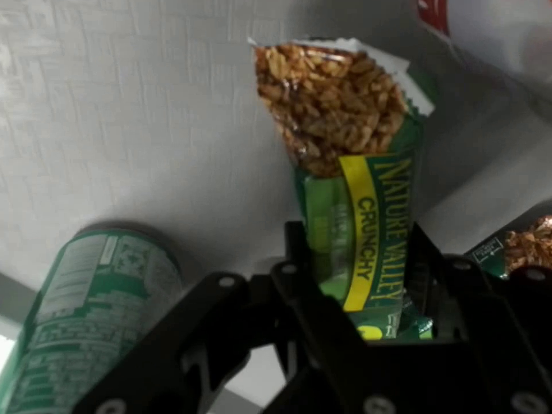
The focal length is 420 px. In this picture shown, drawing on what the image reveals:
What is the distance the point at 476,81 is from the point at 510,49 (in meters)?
0.083

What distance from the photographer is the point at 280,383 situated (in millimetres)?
274

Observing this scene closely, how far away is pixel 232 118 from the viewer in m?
0.161

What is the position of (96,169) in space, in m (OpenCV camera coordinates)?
(-0.072, -0.015, 0.170)

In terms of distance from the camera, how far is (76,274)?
6.22 inches

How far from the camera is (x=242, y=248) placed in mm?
201

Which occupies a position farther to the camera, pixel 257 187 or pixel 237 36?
pixel 257 187

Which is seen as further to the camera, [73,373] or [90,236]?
[90,236]

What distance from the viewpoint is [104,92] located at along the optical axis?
0.151 m

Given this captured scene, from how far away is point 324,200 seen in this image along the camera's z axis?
0.135 metres

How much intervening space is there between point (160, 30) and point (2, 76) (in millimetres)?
58

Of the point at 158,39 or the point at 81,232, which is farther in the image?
the point at 81,232

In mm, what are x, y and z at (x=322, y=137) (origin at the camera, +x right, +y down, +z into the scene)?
(14, -21, 126)

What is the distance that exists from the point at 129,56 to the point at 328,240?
0.306ft

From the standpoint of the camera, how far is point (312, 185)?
13.4 centimetres

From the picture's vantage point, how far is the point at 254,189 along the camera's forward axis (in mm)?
182

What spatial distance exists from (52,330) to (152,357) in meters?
0.066
